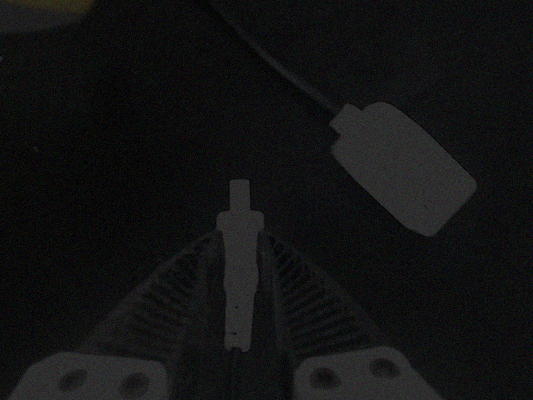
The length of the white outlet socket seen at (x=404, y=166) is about 62 millimeters.
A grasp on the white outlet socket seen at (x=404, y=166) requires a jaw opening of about 33 millimeters.
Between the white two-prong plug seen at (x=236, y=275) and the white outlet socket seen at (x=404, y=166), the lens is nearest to the white two-prong plug.
